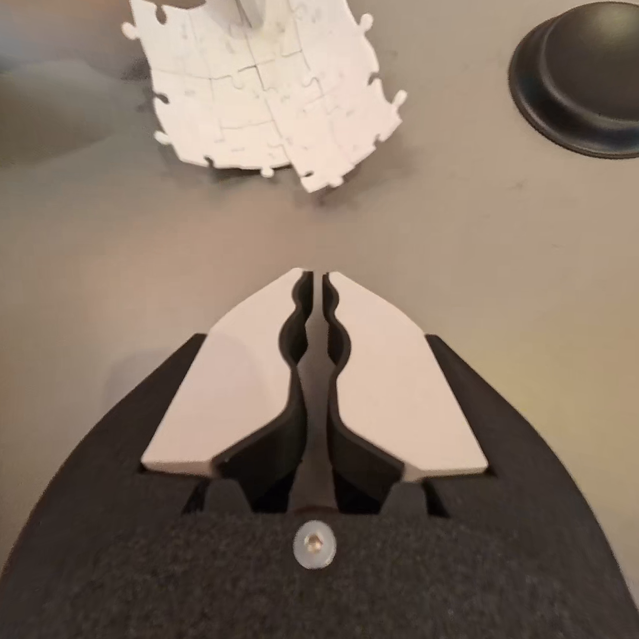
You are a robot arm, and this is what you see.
Question: Judging from the image, how far is the curved puzzle panel at pixel (263,86) from the grey tabletop at pixel (487,230)?
a) 13.0 centimetres
b) 8.7 centimetres
c) 5.9 centimetres
Answer: a)

Question: How far from the camera would you say the grey tabletop at pixel (487,230) is?
a) 35.4 centimetres
b) 16.2 centimetres
Answer: b)

Question: Estimate the camera's range to the spot at (583,311).
a) 15.2 centimetres
b) 25.9 centimetres
Answer: a)

Question: Work out how far the spot at (519,53) is from the camera's viewpoint.
a) 17.5 centimetres
b) 3.5 centimetres
c) 6.0 centimetres
d) 10.3 centimetres
Answer: a)

Question: How far is the black domed stand at pixel (605,80) from where the picture was taken?
a) 16.0 centimetres
b) 7.5 centimetres
Answer: a)

